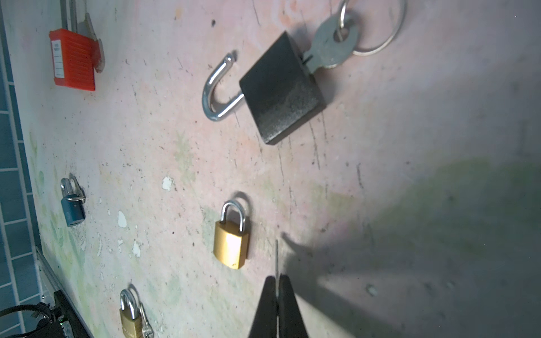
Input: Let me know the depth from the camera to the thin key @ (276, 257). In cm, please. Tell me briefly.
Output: Estimated at 10.0 cm.
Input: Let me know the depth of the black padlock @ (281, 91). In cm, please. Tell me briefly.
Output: Estimated at 7.4 cm.
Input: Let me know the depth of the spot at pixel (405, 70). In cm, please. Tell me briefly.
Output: Estimated at 6.4 cm.
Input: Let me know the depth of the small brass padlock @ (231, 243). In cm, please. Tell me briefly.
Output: Estimated at 10.4 cm.
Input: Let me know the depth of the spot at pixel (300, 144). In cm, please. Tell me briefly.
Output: Estimated at 8.6 cm.
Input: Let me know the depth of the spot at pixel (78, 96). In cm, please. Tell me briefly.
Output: Estimated at 21.9 cm.
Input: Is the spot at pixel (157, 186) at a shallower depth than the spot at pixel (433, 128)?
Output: Nope
